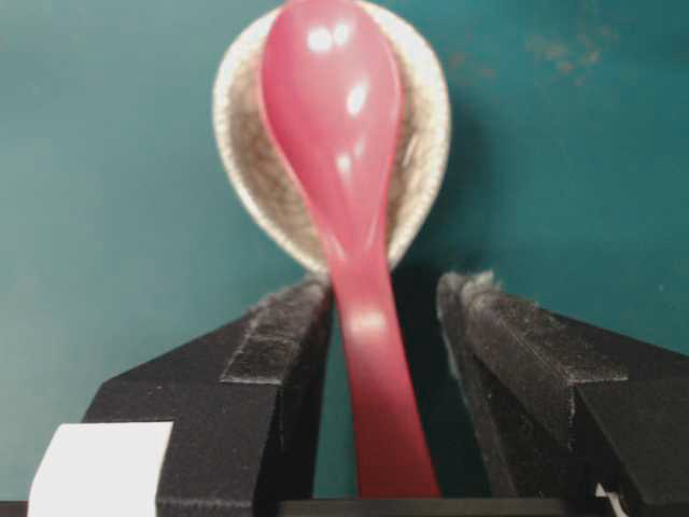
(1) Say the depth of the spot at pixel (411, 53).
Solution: 19.4 centimetres
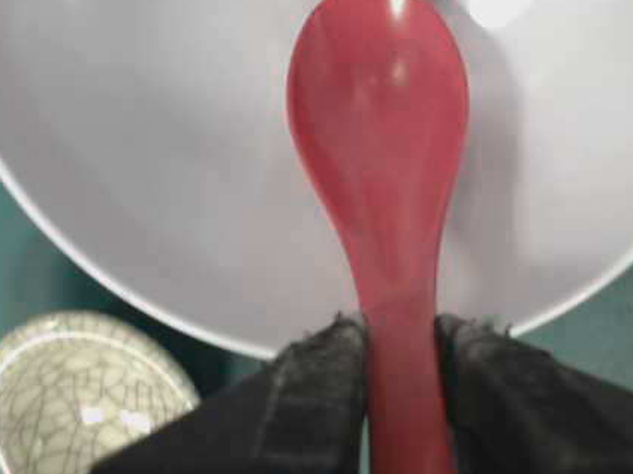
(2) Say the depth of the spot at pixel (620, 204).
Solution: 19.0 centimetres
